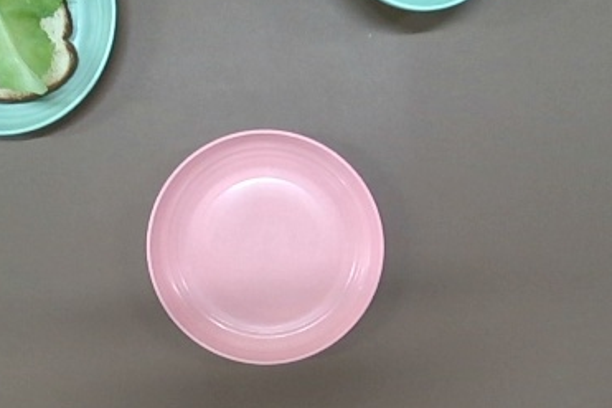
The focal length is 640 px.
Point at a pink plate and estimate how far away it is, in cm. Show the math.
Position in the image: (266, 227)
Opposite edges: (182, 164), (347, 330)
Apparent size = √((347 − 182)² + (330 − 164)²) = 234 px
Real size ≈ 19.8 cm
Distance = focal length × real size ÷ apparent size = 640 × 19.8 ÷ 234 = 54.2 cm
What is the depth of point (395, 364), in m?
0.58
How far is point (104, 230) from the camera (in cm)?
55.7
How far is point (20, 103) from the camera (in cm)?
52.7
